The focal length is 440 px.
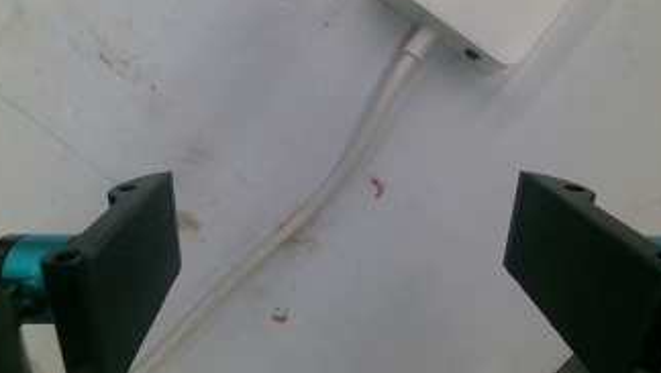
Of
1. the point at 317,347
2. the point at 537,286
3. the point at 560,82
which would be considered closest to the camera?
the point at 537,286

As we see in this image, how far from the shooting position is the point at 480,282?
9.90 inches

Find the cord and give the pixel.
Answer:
[300,219]

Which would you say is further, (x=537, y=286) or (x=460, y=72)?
(x=460, y=72)

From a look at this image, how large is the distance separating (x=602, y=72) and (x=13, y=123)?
33.2cm

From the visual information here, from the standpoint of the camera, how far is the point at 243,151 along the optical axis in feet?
0.82

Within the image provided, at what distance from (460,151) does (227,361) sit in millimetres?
183

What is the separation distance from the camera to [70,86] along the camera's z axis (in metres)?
0.25

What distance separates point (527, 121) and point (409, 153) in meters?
0.06

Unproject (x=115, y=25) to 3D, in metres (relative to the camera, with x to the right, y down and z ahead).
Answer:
(-0.122, -0.092, 0.245)

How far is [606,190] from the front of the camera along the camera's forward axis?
9.55 inches

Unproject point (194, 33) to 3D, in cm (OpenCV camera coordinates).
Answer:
(-7.6, -8.5, 24.4)

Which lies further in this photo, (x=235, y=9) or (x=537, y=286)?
(x=235, y=9)

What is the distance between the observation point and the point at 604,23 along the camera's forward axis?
234 millimetres

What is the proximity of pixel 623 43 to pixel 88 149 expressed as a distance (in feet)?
0.97

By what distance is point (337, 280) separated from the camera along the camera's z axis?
255 mm

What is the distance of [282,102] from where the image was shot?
9.67 inches

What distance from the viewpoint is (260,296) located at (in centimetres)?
25.8
